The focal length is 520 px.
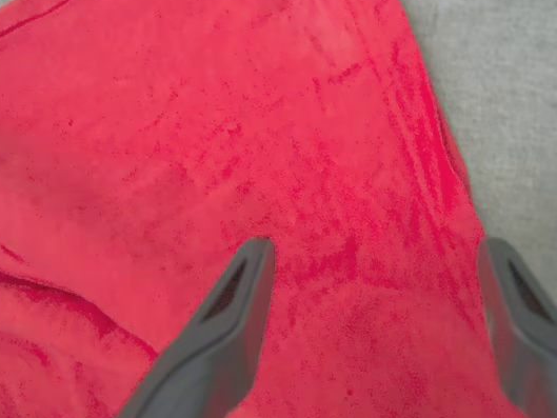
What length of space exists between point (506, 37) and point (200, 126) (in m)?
0.118

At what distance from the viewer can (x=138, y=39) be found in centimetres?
21.6

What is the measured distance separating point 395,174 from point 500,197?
0.037 metres

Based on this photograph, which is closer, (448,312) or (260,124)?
(448,312)

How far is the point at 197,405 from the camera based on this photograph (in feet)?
0.243

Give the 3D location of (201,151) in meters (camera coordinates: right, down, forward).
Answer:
(-0.029, -0.022, 0.205)

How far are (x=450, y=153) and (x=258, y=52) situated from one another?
0.267 ft

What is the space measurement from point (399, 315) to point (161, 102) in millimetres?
123

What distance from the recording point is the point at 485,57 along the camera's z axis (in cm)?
17.4

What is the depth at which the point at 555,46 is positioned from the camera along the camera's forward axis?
16.6cm

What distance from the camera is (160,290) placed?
0.659 feet

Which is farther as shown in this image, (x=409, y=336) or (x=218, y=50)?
(x=218, y=50)

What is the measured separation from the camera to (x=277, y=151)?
19.4cm

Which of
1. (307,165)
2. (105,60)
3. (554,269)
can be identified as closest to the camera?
(554,269)

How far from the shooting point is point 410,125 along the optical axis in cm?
17.7

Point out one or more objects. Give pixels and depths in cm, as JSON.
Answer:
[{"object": "red cloth", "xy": [119, 165], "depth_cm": 21.7}]

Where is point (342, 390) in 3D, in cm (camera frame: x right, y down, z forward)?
(2.2, 6.1, 17.2)

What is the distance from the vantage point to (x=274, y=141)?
19.5cm
